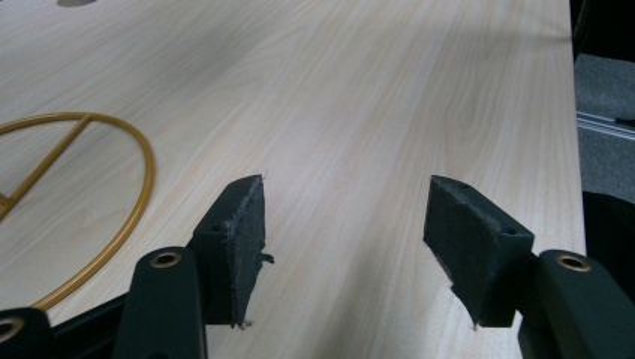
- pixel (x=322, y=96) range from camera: 25 cm
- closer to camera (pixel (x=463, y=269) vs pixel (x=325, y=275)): pixel (x=463, y=269)
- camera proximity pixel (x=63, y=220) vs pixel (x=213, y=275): pixel (x=213, y=275)
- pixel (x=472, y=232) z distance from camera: 8 cm
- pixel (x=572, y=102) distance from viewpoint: 24 cm
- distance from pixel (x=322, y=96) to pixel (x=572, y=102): 19 cm
